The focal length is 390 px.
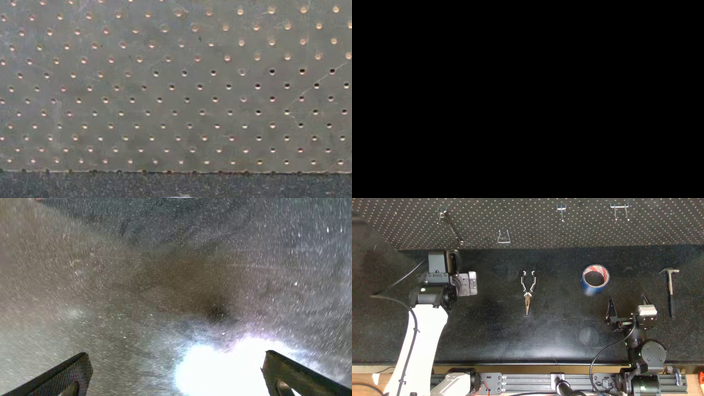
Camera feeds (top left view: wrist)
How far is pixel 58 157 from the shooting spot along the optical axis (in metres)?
0.42

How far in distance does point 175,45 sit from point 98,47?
6.9 cm

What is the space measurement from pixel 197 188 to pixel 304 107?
124mm

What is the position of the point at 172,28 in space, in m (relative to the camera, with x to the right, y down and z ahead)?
(-0.002, -0.058, 0.336)

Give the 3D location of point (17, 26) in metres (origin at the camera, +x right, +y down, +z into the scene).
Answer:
(-0.135, -0.062, 0.374)

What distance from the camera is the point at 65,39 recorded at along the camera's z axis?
36.6 cm

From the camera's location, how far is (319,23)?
30.1 cm

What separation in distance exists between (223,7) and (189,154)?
0.471ft

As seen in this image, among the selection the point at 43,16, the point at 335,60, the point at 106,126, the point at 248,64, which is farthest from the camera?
the point at 106,126

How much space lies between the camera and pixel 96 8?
348 millimetres

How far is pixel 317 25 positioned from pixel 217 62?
0.09 meters

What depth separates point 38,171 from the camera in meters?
0.43

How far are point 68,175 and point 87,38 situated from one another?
14.4 cm

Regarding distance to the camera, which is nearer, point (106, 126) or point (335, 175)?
point (335, 175)

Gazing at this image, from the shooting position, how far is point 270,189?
0.34 meters

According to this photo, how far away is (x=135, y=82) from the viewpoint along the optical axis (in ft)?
1.19

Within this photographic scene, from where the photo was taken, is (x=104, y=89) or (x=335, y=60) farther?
(x=104, y=89)

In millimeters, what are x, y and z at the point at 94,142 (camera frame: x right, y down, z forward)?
(-77, 43, 399)

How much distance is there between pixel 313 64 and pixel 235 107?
7.9 centimetres

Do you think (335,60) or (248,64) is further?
(248,64)

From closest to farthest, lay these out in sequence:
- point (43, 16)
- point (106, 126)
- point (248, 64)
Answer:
1. point (248, 64)
2. point (43, 16)
3. point (106, 126)

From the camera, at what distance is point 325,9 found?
0.30 metres

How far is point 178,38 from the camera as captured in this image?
1.107ft
